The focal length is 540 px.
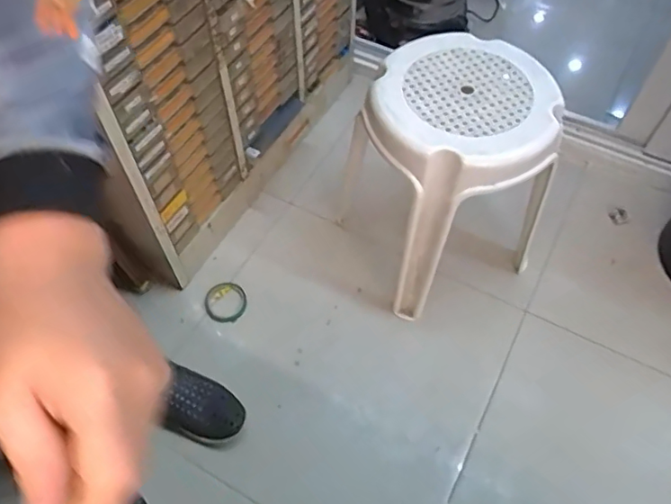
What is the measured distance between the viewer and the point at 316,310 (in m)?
1.164

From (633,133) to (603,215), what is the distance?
0.385 m

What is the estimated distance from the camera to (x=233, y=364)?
1.088m

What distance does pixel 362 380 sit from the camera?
3.535 feet

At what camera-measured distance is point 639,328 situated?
1163 millimetres

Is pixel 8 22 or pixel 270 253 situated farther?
pixel 270 253

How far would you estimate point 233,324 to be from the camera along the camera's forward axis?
1130 mm

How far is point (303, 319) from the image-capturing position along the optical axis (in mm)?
1149

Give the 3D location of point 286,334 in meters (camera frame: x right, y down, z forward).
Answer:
(-0.102, 0.172, 1.128)

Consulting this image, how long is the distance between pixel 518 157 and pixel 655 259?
2.145 ft

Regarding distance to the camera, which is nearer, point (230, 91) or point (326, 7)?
point (230, 91)

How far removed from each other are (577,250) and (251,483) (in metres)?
0.878

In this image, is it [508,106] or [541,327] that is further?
[541,327]

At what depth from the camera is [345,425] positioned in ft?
3.398

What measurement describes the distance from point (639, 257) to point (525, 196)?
0.311 meters

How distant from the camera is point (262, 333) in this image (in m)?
1.130

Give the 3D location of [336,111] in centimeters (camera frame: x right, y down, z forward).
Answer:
(0.4, -39.5, 151.7)

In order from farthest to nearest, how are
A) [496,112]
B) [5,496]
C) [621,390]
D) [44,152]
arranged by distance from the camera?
[621,390]
[5,496]
[496,112]
[44,152]

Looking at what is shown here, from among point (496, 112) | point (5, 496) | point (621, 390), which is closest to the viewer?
point (496, 112)

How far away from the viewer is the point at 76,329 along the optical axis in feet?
0.885

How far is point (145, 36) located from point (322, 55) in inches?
22.58

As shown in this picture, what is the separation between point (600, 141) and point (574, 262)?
1.290 feet

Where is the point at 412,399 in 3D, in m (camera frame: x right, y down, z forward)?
(0.151, 0.289, 1.063)
